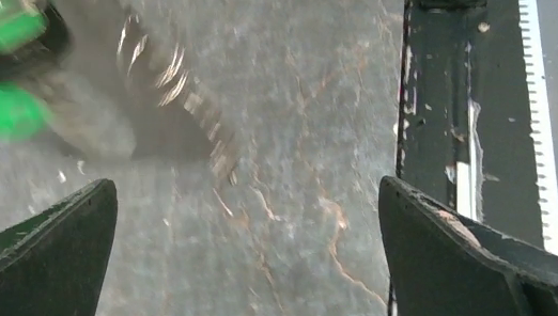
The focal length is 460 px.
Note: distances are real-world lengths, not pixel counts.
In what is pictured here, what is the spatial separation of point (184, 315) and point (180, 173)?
5.46 inches

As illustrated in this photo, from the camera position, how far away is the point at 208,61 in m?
0.53

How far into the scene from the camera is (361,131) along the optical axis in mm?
461

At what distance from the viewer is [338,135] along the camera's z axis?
0.46 m

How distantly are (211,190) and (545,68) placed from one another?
34.6 centimetres

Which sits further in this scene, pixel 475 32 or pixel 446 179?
pixel 475 32

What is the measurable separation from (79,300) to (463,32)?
0.48m

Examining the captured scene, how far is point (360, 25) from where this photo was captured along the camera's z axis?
1.706 ft

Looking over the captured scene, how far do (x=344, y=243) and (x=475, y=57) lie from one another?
0.23 metres

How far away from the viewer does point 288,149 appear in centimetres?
46.5

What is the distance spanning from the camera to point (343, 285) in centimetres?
40.1

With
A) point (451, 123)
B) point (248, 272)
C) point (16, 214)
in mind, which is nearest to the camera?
point (248, 272)

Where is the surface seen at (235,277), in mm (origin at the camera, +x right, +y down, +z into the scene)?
(-39, 106, 418)

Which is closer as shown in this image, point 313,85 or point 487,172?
point 487,172

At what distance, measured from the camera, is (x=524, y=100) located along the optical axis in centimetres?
44.5

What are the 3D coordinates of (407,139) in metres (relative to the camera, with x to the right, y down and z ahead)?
(0.122, -0.018, 0.449)

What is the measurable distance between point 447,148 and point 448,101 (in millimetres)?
51

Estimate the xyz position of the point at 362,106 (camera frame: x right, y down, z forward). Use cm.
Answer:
(8.4, -5.3, 47.4)

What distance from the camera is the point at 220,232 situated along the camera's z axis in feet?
1.44

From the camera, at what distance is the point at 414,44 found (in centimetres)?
49.6

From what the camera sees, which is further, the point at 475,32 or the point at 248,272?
the point at 475,32

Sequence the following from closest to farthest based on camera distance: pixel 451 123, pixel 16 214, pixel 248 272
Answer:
pixel 248 272 < pixel 451 123 < pixel 16 214

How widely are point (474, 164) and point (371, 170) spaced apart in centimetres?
9.0
